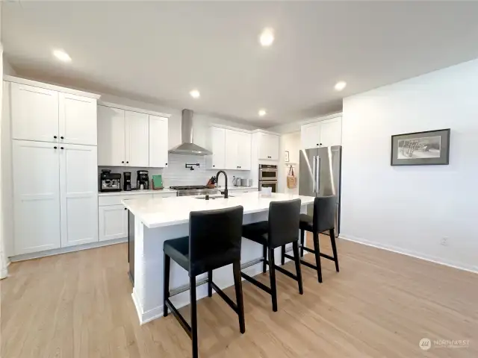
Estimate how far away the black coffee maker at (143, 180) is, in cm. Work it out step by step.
Opposite edges: (143, 170), (143, 189)
Real span ≈ 37.9 cm
Span in the image = 189 − 170 = 19 px
Focal length ≈ 200 px
Depth = focal length × real span / span in the image = 200 × 37.9 / 19 = 398.9 cm
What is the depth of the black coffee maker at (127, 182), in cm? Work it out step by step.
Opposite edges: (127, 171), (127, 190)
Real span ≈ 35.3 cm
Span in the image = 190 − 171 = 19 px
Depth = focal length × real span / span in the image = 200 × 35.3 / 19 = 371.6 cm
